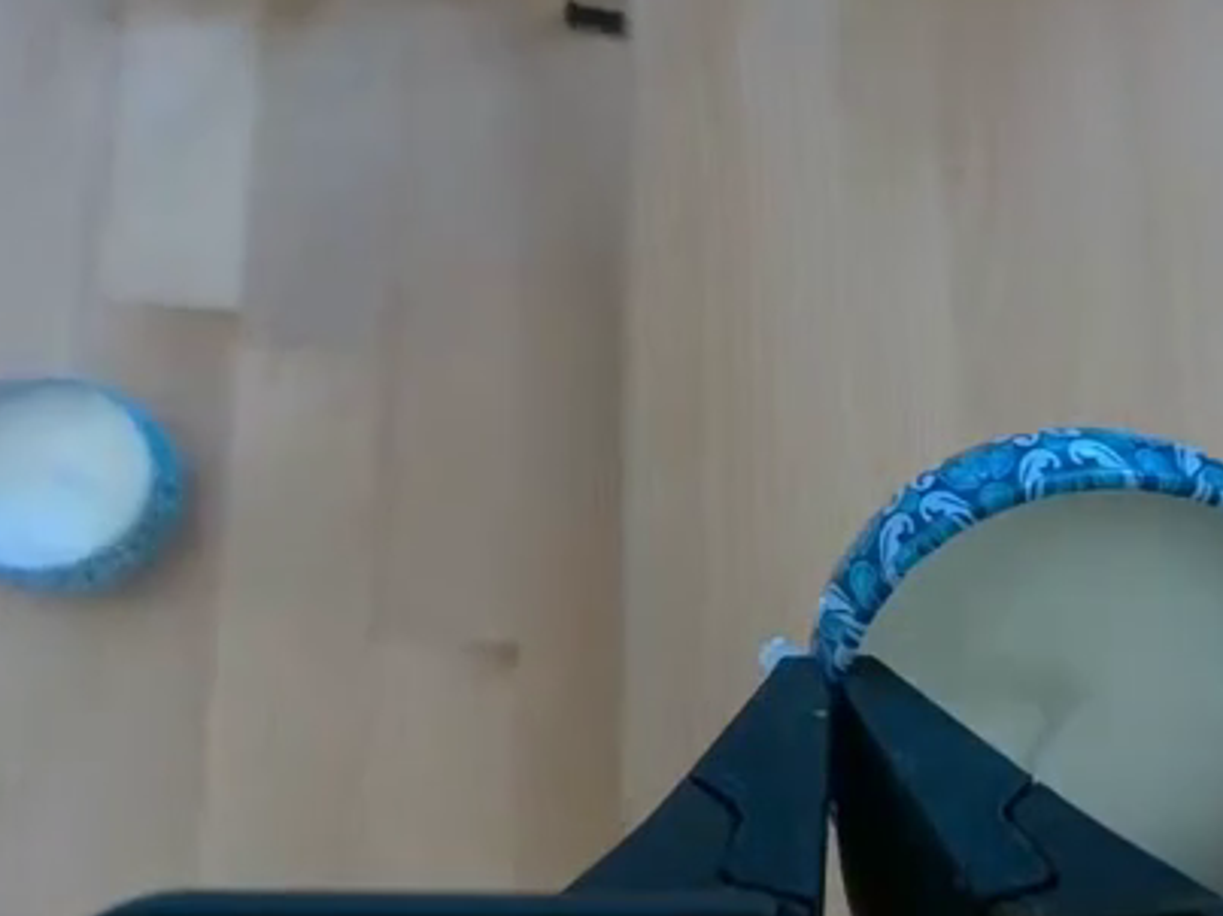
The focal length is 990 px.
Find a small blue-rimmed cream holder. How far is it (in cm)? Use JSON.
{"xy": [44, 477], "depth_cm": 27.8}
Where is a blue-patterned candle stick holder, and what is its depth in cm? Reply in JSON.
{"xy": [1118, 656], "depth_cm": 10.9}
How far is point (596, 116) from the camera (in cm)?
38.7
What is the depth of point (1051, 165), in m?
0.252
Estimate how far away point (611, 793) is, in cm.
32.8
